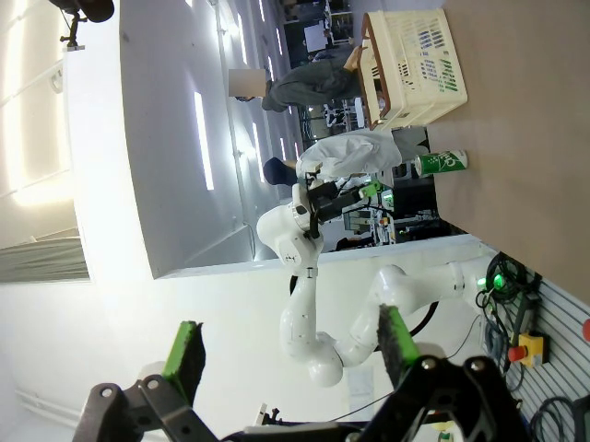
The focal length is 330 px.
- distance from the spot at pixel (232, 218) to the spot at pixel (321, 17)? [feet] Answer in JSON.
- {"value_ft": 15.9}
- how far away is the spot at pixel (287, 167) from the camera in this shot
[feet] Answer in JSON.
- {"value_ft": 6.8}
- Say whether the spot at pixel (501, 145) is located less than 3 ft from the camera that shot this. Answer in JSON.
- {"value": true}
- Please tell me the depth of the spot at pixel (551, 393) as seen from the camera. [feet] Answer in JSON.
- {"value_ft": 1.8}
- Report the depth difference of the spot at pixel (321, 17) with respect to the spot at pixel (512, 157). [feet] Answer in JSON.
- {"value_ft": 17.2}
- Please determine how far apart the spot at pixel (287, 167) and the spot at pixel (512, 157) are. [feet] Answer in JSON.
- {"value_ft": 5.4}
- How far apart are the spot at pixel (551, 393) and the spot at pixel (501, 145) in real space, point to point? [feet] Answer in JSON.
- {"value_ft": 2.0}
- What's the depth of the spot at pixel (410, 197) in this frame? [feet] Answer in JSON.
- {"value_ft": 8.9}
